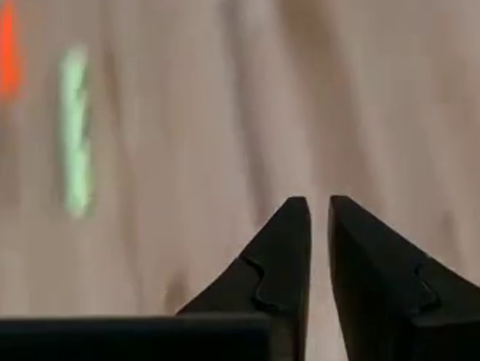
how much to nudge the hand left or right for the green marker at (75, 142)
Answer in cm. Tell me briefly.
16.6cm left or so.
Robot, how far forward along the gripper's axis is the green marker at (75, 142) from your fingertips? Answer in cm. Tell me briefly.
Something like 23.7cm.
